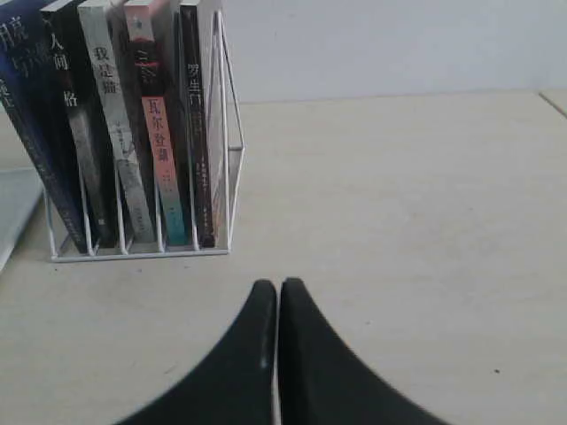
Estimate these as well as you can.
Input: Camera distance of the surface at <177, 220> (mm)? Roughly is fine.
Output: 382
Input: Camera distance of the surface at <459, 225> (mm)? Roughly is fine.
Output: 415
Input: Camera distance of the surface at <482, 187> (mm)? Roughly is fine.
Output: 464
Input: Camera distance of the surface at <236, 49> (mm)? Roughly is fine.
Output: 626
Input: Camera distance of the surface at <291, 209> (mm)? Roughly is fine.
Output: 447
Input: Camera distance of the surface at <87, 167> (mm)? Roughly is fine.
Output: 360
Input: depth from camera for the surface at <485, 75>
In mm, please. Roughly is fine.
Output: 647
